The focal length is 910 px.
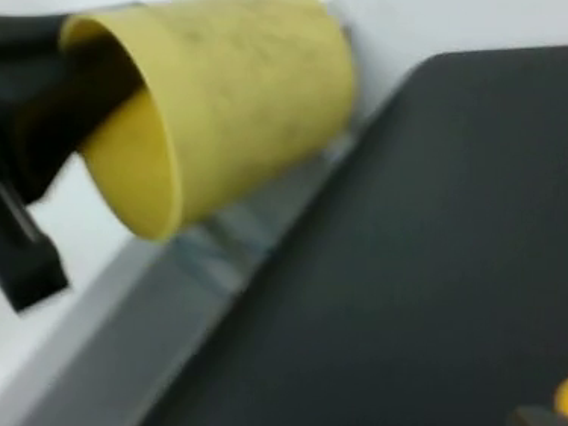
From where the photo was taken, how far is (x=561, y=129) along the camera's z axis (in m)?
0.650

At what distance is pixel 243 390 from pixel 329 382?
0.074 metres

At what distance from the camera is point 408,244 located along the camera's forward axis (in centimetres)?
65.1

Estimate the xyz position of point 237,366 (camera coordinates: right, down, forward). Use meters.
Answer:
(-0.034, 0.111, 0.662)

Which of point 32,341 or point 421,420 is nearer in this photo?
point 421,420

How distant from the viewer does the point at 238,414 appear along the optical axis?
2.050ft

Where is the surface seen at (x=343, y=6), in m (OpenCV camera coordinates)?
(0.058, -0.205, 0.921)

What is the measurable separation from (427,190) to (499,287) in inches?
4.99

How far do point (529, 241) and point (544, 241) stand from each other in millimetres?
10

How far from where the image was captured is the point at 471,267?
0.601 meters

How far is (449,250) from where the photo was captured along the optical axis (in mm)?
625

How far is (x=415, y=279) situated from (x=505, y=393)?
0.401 feet

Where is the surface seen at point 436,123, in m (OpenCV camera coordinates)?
(0.120, -0.071, 0.738)

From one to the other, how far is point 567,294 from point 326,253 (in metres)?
0.198

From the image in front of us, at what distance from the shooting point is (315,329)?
2.102 feet

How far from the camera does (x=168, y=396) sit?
0.685 m

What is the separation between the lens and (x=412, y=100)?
0.776 meters

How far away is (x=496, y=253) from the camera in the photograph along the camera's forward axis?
1.963ft

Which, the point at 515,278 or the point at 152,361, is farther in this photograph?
the point at 152,361

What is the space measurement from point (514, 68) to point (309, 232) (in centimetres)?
20.1
